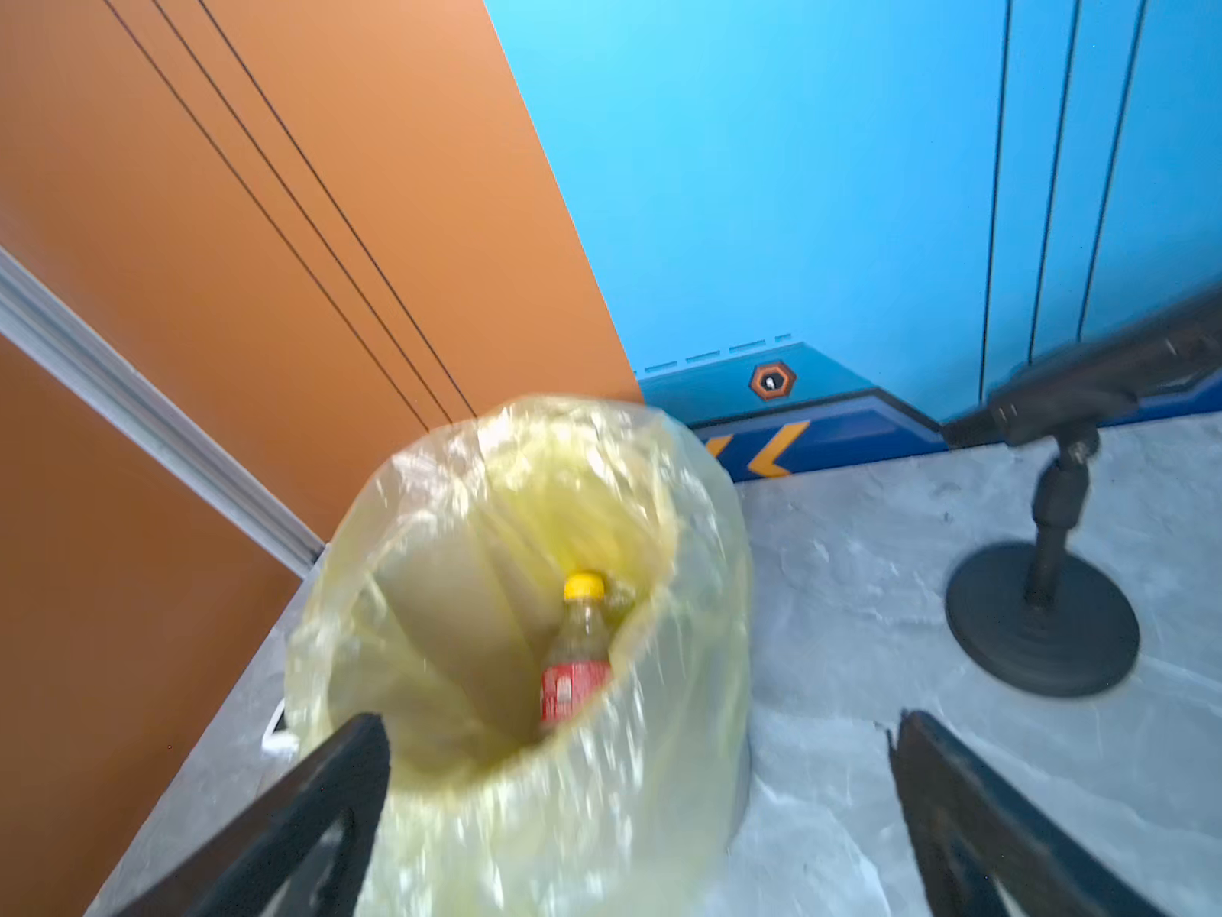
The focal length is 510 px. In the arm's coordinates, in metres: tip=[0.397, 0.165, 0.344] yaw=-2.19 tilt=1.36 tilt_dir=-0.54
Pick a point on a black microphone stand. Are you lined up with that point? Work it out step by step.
Black microphone stand: at (1042, 627)
Going straight down, the gripper lands: below the picture
Error right in the picture ≈ 0.195 m
Error up in the picture ≈ 0.160 m
Picture right, in the arm's axes = (cos(yaw), sin(yaw)) = (cos(-2.19), sin(-2.19)) = (-0.580, -0.814)
Picture up, in the arm's axes = (-sin(yaw), cos(yaw)) = (0.814, -0.580)
Move = error right · picture right + error up · picture up = 0.195 · (-0.580, -0.814) + 0.160 · (0.814, -0.580) = (0.017, -0.252) m
New position = tip + move = (0.397, 0.165) + (0.017, -0.252) = (0.414, -0.087) m
Distance to move = √(0.017² + (-0.252)²) = 0.253 m
Lined up (within 0.02 m)? 0.253 ≥ 0.02, so no
